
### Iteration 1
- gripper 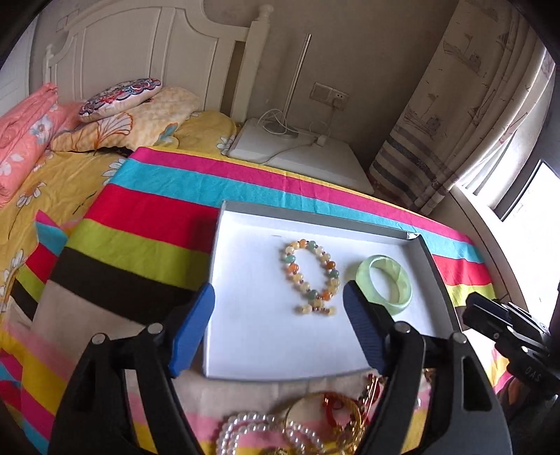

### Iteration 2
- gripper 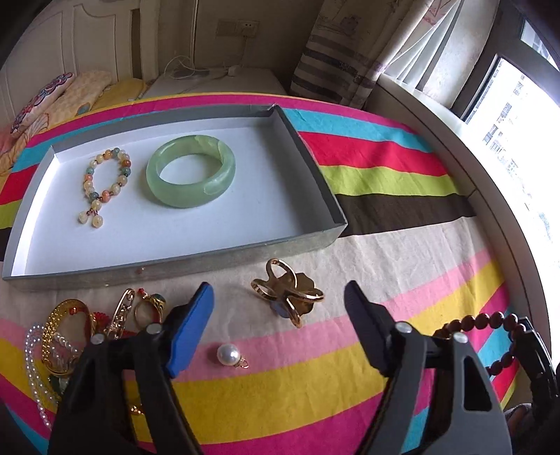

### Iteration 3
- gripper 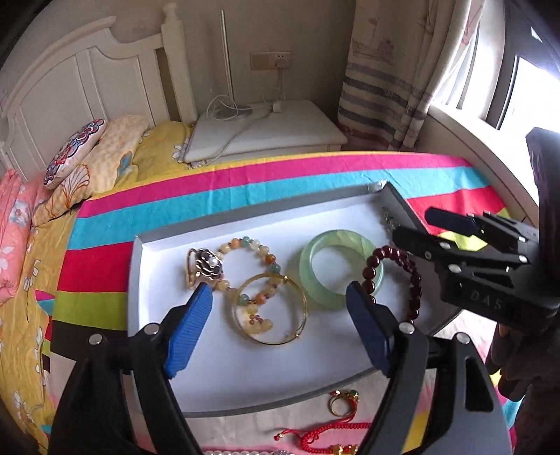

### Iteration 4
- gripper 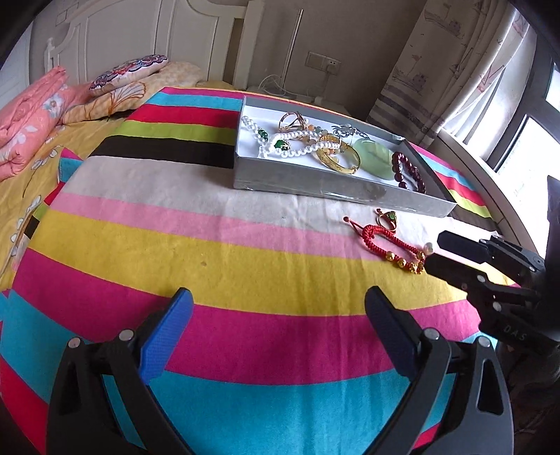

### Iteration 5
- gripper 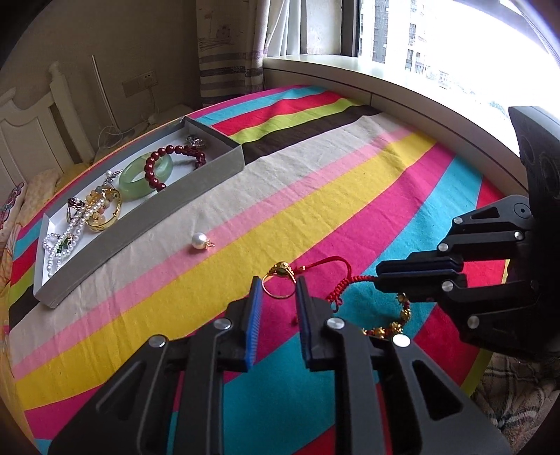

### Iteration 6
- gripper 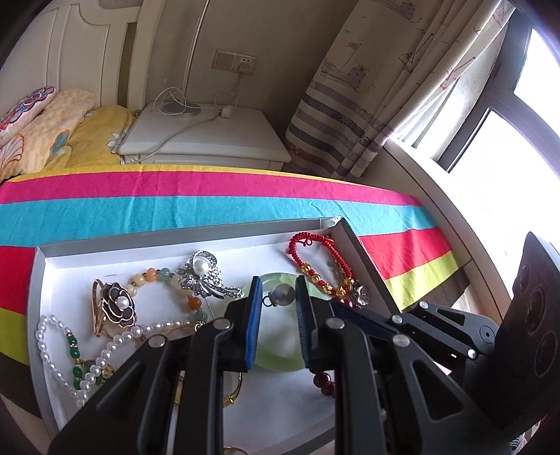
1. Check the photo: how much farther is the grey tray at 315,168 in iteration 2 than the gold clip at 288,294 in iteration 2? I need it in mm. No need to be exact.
around 65 mm
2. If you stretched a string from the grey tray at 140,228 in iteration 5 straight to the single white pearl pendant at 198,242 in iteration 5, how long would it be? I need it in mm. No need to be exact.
around 71 mm
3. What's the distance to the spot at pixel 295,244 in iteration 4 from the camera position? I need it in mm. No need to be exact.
around 160 mm
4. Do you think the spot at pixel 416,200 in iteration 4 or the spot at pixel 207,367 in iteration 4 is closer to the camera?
the spot at pixel 207,367 in iteration 4
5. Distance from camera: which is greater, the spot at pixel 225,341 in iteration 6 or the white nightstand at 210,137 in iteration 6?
the white nightstand at 210,137 in iteration 6
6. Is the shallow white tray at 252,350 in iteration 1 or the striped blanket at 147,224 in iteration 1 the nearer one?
the shallow white tray
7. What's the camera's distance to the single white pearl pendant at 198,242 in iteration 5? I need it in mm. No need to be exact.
around 166 mm
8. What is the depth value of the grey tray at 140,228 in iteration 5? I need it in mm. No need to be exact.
around 178 mm
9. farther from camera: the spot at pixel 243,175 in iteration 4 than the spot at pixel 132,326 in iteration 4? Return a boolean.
true
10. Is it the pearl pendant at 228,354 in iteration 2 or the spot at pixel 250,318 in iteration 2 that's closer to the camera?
the pearl pendant at 228,354 in iteration 2
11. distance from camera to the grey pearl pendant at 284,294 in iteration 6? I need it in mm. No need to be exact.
around 116 mm
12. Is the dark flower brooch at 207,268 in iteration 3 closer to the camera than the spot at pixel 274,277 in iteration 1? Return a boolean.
true
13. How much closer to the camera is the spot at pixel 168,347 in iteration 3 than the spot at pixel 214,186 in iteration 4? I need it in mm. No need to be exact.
115 mm
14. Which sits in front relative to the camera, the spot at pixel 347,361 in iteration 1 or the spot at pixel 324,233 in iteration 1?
the spot at pixel 347,361 in iteration 1
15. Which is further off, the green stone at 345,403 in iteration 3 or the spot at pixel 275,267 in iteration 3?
the spot at pixel 275,267 in iteration 3
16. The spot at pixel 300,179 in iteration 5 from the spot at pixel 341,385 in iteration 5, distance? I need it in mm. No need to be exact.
around 200 mm
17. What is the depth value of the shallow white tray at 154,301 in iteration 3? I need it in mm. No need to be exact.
around 173 mm
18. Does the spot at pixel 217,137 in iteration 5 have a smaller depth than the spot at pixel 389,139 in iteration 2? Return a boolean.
true
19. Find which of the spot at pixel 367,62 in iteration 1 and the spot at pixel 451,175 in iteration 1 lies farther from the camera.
the spot at pixel 367,62 in iteration 1
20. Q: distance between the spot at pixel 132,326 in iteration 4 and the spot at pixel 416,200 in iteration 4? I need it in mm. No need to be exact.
around 281 mm
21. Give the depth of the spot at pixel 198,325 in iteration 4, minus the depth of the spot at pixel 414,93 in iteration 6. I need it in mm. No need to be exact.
-263 mm
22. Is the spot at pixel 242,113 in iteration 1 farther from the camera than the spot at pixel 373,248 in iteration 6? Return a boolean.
true
